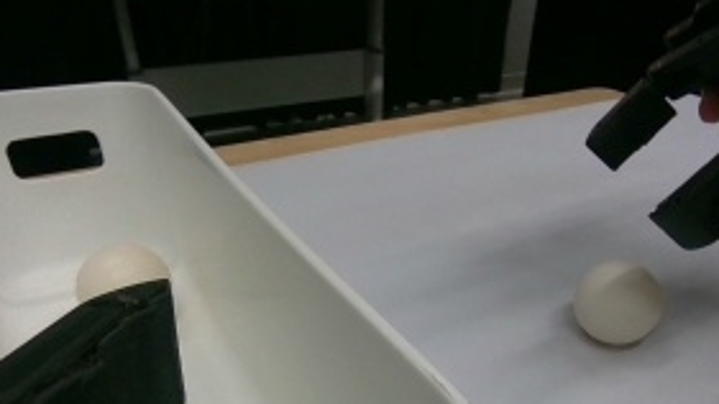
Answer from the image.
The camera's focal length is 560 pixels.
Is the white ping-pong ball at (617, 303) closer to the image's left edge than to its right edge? no
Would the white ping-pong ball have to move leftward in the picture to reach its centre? yes
